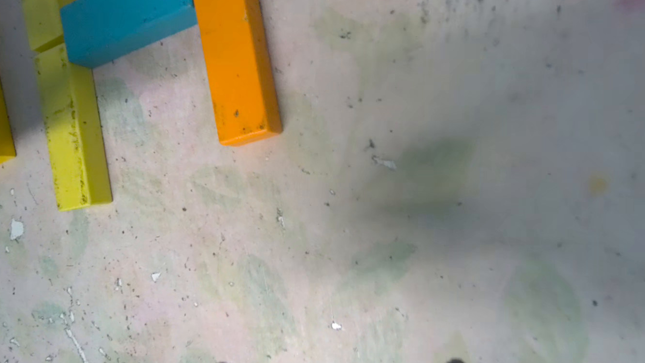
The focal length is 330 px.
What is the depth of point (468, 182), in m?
0.14
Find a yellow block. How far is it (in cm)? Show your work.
Position in the image: (66, 80)
Opposite edges: (46, 130), (99, 121)
Size in pixels = √((99 − 46)² + (130 − 121)²) = 54 px
Real size ≈ 3.2 cm
Distance = focal length × real size ÷ size in pixels = 330 × 3.2 ÷ 54 = 19.6 cm
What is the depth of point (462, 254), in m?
0.14
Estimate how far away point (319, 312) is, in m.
0.17
